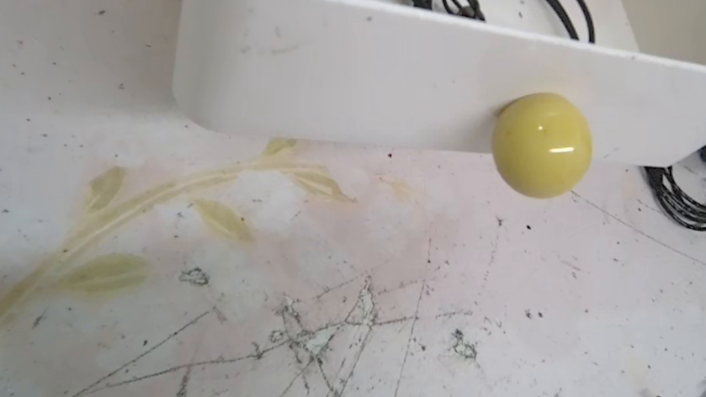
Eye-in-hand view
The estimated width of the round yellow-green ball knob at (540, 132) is 27 millimetres.
